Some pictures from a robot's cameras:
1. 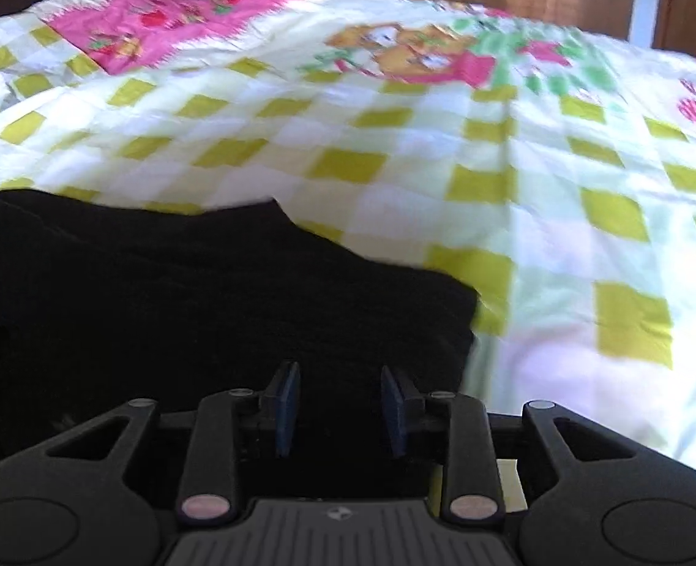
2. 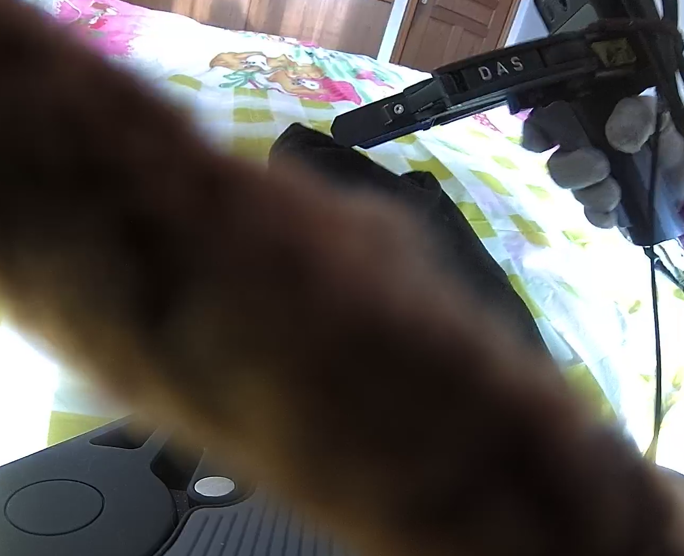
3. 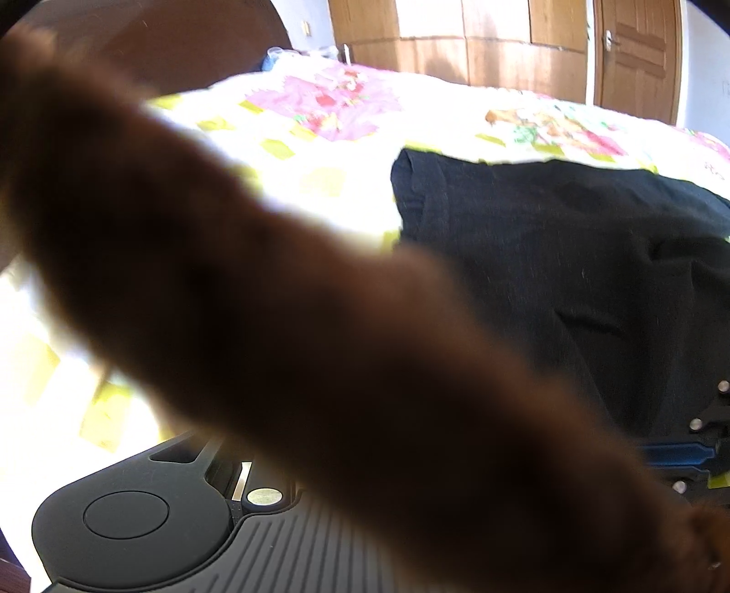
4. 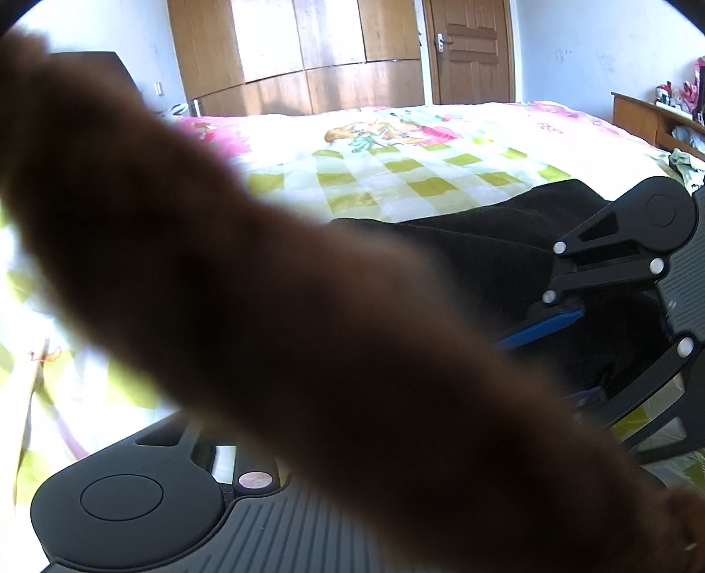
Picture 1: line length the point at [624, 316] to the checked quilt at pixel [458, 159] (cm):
20
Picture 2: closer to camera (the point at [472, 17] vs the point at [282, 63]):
point at [282, 63]
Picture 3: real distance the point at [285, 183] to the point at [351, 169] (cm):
8
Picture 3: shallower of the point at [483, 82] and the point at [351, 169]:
point at [351, 169]
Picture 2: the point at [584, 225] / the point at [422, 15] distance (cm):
277
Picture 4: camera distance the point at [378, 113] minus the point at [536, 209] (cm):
72
